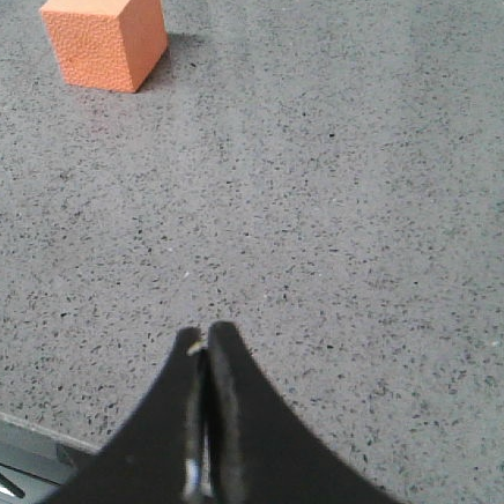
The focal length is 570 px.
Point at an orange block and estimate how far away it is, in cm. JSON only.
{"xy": [104, 21], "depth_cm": 36.8}
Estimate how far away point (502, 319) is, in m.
0.259
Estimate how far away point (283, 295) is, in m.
0.280
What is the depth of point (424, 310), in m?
0.266
